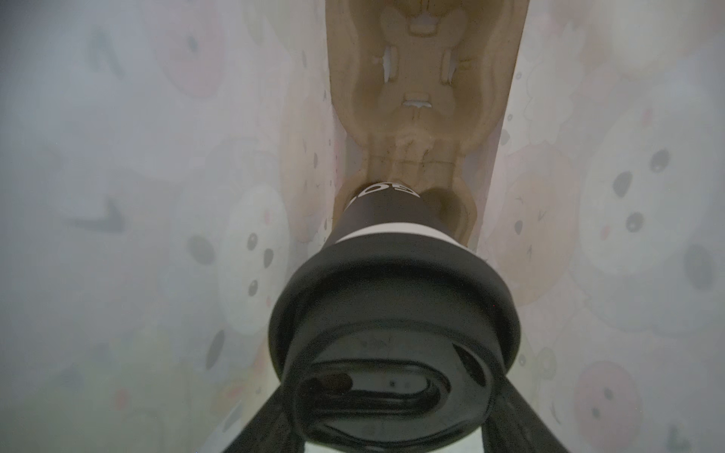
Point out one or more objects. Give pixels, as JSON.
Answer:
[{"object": "takeout coffee", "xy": [386, 211]}, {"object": "bag", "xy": [137, 196]}]

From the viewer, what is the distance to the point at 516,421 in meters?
0.065

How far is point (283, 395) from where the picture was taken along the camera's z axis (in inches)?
2.69

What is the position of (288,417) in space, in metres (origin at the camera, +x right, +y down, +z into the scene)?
(-0.028, 0.049, 0.073)

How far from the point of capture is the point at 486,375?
0.066m

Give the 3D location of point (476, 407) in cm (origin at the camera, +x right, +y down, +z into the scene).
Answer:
(2.6, 4.6, 7.3)

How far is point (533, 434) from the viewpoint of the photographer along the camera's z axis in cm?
6.1

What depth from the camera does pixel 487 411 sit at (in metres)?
0.073

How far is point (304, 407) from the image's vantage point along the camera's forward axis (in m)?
0.071

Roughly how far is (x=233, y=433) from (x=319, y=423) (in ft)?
0.323

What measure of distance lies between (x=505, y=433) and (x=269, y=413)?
0.065 m

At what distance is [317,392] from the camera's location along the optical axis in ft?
0.238

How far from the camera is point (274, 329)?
0.074m
